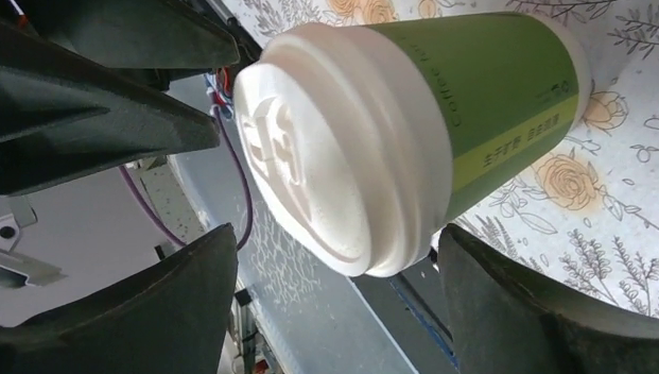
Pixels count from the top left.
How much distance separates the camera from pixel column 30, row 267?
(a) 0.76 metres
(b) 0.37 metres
(a) 0.76 metres
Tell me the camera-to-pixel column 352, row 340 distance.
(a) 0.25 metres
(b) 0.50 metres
(b) 0.50 metres
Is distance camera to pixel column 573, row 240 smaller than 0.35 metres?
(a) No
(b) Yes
(b) Yes
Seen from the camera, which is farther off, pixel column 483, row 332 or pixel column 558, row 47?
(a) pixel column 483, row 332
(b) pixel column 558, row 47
(b) pixel column 558, row 47
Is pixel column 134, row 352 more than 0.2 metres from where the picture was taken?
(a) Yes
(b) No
(b) No
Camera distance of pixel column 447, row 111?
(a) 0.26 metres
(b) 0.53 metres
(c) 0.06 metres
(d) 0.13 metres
(d) 0.13 metres
